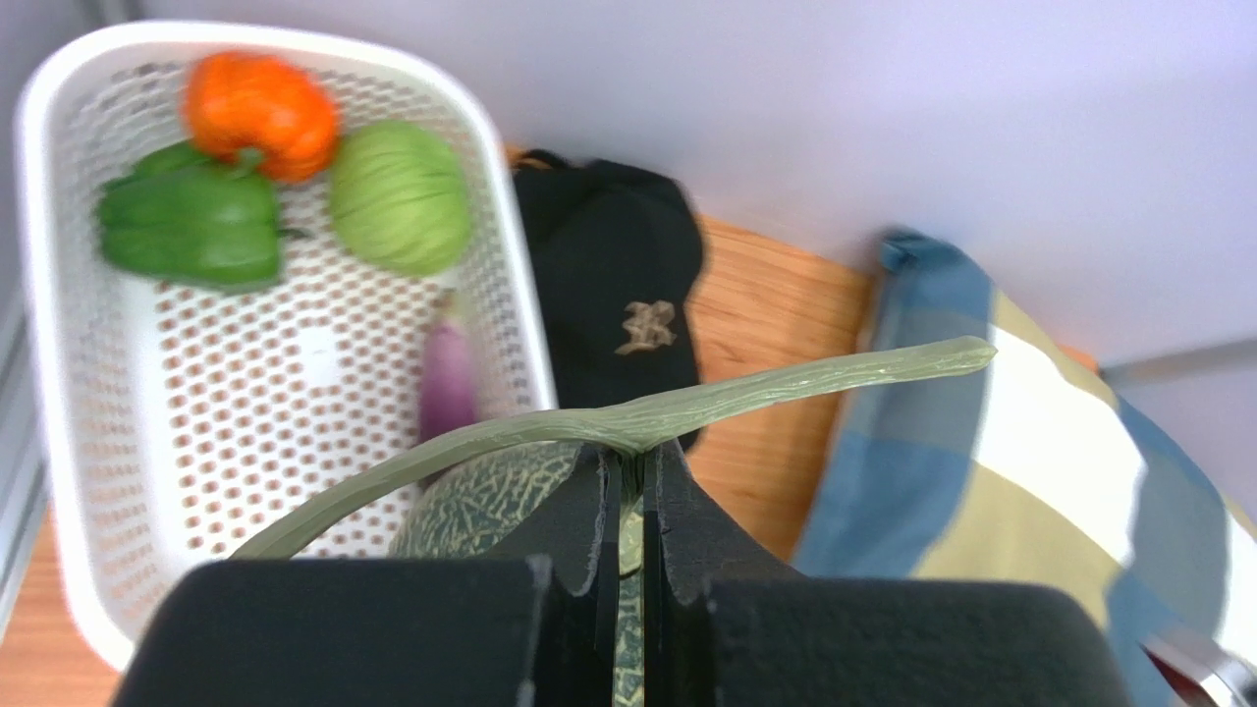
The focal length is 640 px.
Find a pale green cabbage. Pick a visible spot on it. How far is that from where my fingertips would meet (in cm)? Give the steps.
Where the fingertips would meet: pixel (634, 441), depth: about 14.9 cm
Pale green cabbage: pixel (401, 196), depth: about 37.7 cm
Ahead = object depth - fingertip depth = 37.7 - 14.9 = 22.8 cm
Right of the fingertips: about -13.9 cm
Down from the fingertips: about -11.5 cm
Straight-line distance = sqrt(ahead^2 + right^2 + down^2) = sqrt(22.8^2 + (-13.9)^2 + (-11.5)^2) = 29.1 cm
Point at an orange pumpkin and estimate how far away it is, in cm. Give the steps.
Pixel: (259, 107)
Edge pixels: (249, 147), (280, 57)
Apparent size = sqrt((280 - 249)^2 + (147 - 57)^2) = 95 px
Physical size: about 5.3 cm
Depth = focal length * physical size / apparent size = 640 * 5.3 / 95 = 35.7 cm
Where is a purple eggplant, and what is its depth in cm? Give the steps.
Pixel: (447, 386)
Edge pixels: (421, 378), (474, 382)
Apparent size = sqrt((474 - 421)^2 + (382 - 378)^2) = 53 px
Physical size: about 3.5 cm
Depth = focal length * physical size / apparent size = 640 * 3.5 / 53 = 42.3 cm
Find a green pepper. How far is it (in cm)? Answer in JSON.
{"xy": [192, 225], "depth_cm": 34.4}
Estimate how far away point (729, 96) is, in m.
0.466
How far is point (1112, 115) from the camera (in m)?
0.455
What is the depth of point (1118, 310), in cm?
75.5
